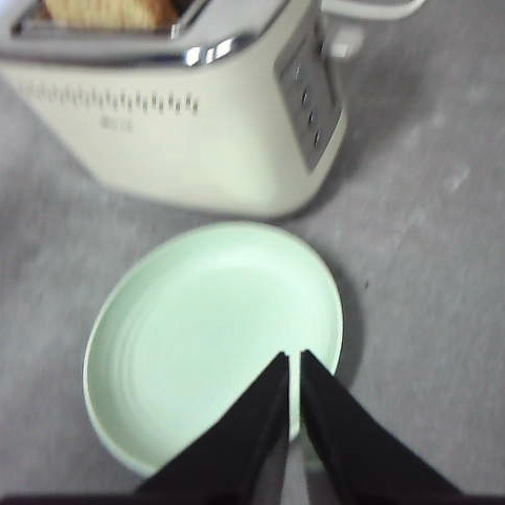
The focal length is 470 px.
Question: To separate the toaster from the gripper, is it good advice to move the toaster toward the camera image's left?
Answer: yes

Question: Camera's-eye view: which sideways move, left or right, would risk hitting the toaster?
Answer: left

